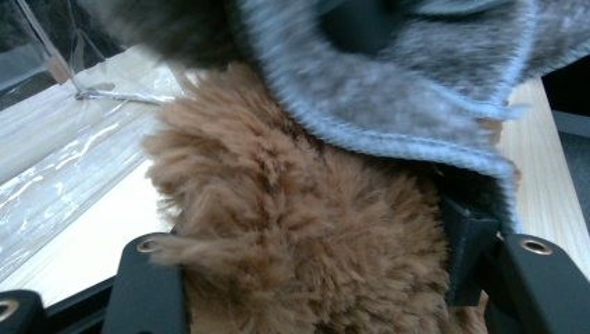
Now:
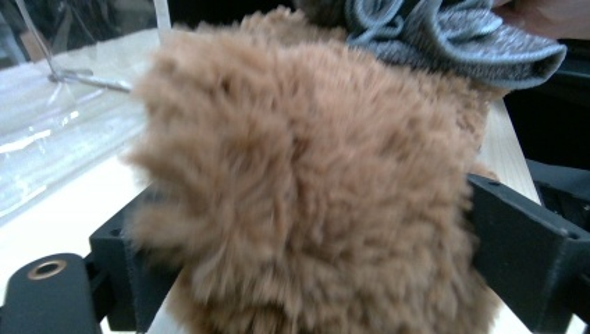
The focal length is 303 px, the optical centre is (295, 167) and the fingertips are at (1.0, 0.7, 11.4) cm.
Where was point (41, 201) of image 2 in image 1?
[81, 215]
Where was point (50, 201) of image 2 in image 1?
[91, 213]
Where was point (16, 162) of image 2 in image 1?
[58, 180]
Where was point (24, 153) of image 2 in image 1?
[65, 171]
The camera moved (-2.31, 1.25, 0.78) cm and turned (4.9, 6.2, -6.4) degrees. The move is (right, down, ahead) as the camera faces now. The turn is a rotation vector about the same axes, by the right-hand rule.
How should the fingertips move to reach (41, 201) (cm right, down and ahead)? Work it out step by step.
Same point in image 1: (81, 215)
Lens distortion: small
Corrected for the turn = (81, 215) rotated by (-4.9, -6.2, 6.4) degrees = (18, 219)
Disparity in x = 18 - 41 = -23 px
Pixels from centre = 18 - 295 = -277 px
Depth = (focal length * move right - pixels from centre * move ahead) / disparity = (303 * (-2.31) - (-277) * 0.78) / (-23) = (-699.93 - (-216.06)) / (-23) = -483.87 / (-23) = 21.0 cm
Right of the camera: about -17.8 cm
Down from the camera: about 2.4 cm
From the fingertips = (right, down, depth) - fingertips = (-17.8, 2.4, 21.0) - (1.0, 0.7, 11.4) = (-18.8, 1.7, 9.6) cm
Between the fingers? no
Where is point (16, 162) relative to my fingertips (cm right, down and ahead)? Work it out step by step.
Same point in image 1: (58, 180)
Lens distortion: small
Corrected for the turn = (58, 180) rotated by (-4.9, -6.2, 6.4) degrees = (-3, 177)
Disparity in x = -3 - 16 = -19 px
Pixels from centre = -3 - 295 = -298 px
Depth = (focal length * move right - pixels from centre * move ahead) / disparity = (303 * (-2.31) - (-298) * 0.78) / (-19) = (-699.93 - (-232.44)) / (-19) = -467.49 / (-19) = 24.6 cm
Right of the camera: about -22.9 cm
Down from the camera: about -0.4 cm
From the fingertips = (right, down, depth) - fingertips = (-22.9, -0.4, 24.6) - (1.0, 0.7, 11.4) = (-23.9, -1.1, 13.2) cm
Between the fingers? no
